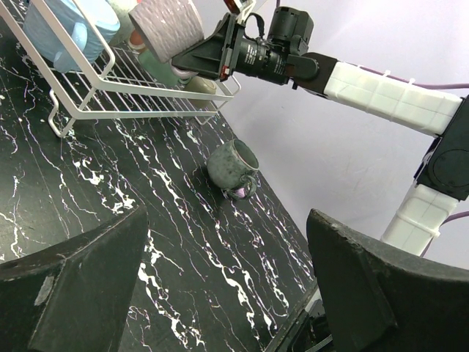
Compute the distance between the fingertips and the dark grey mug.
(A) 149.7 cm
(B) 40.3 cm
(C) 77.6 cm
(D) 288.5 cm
(B) 40.3 cm
